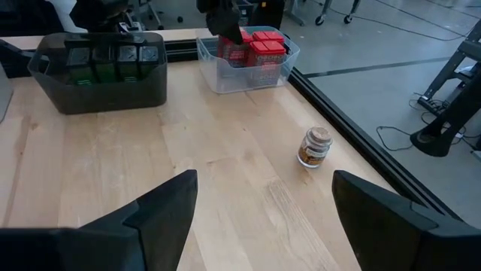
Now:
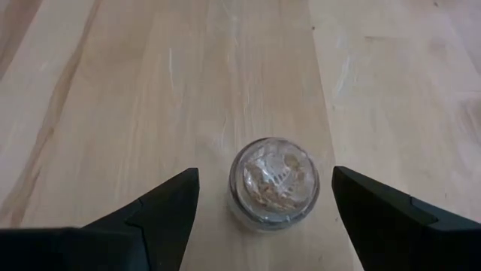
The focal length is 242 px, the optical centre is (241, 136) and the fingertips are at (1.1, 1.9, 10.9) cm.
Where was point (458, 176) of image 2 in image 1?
[270, 232]
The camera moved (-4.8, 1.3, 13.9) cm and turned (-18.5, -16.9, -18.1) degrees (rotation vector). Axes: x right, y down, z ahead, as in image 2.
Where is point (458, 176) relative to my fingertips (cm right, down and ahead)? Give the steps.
Match in image 1: (270, 232)
Lens distortion: small
With the camera's turn undone = (270, 232) rotated by (18.5, 16.9, 18.1) degrees = (321, 168)
Parallax in x = 321 - 458 = -137 px
Pixels from centre = 321 - 241 = 80 px
Depth = (focal length · move right - pixels from centre · move ahead) / parallax = (242 · (-4.8) - 80 · 13.9) / (-137) = (-1161.6 - 1112) / (-137) = -2273.6 / (-137) = 16.6 cm
Right of the camera ≈ 15.1 cm
Down from the camera ≈ 2.7 cm
Offset = (right, down, depth) - fingertips = (15.1, 2.7, 16.6) - (1.1, 1.9, 10.9) = (14.0, 0.8, 5.7) cm
If I closed now, would that point be between the fingertips? no
